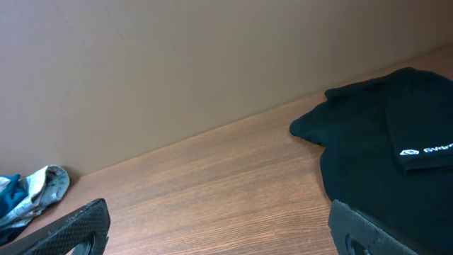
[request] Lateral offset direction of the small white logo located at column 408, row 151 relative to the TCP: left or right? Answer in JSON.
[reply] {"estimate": "right"}
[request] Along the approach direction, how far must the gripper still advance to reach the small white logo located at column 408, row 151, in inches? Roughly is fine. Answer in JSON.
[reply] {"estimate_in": 8}
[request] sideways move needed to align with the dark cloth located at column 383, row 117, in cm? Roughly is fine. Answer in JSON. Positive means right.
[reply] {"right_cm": 26}
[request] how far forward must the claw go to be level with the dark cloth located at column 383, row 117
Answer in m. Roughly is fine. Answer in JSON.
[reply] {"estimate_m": 0.28}
